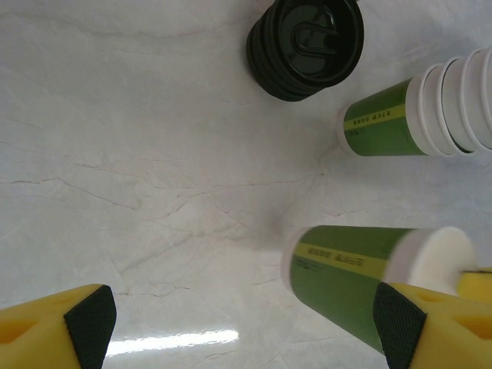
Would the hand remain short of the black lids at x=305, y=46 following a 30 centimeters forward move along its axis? no
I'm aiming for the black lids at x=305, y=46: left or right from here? From what I can see, right.
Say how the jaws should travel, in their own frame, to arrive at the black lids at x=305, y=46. It's 5.8 centimeters to the right, 6.6 centimeters up and 23.1 centimeters forward in the gripper's frame.
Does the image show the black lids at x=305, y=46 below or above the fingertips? In the image, the black lids at x=305, y=46 is above the fingertips.
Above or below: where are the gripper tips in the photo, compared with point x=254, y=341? The gripper tips appear above point x=254, y=341 in the photo.
